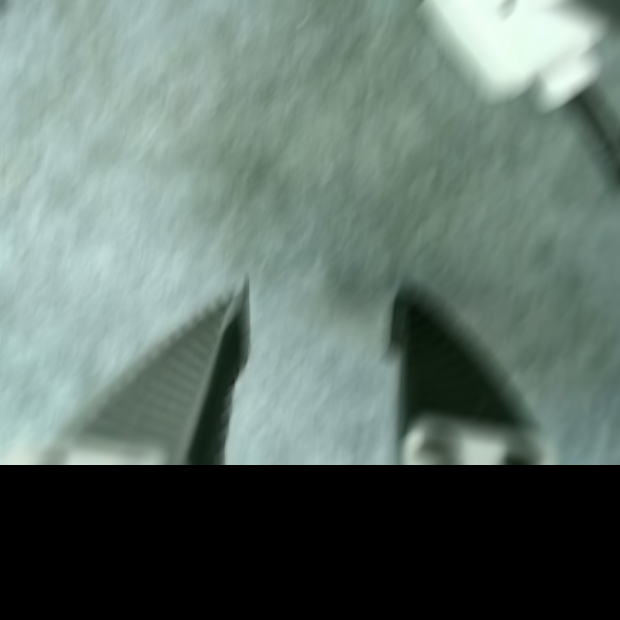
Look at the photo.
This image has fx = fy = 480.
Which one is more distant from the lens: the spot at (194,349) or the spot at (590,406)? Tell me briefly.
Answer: I'd go with the spot at (590,406).
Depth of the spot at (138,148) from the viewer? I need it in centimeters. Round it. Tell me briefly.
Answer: Approximately 11 cm.
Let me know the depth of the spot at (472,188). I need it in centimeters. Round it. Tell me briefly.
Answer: I'd say 11 cm.
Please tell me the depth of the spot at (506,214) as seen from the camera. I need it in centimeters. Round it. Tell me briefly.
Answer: 11 cm from the camera.
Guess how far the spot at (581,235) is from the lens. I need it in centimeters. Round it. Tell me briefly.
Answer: 11 cm, roughly.
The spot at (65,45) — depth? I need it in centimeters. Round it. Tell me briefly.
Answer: 10 cm or so.
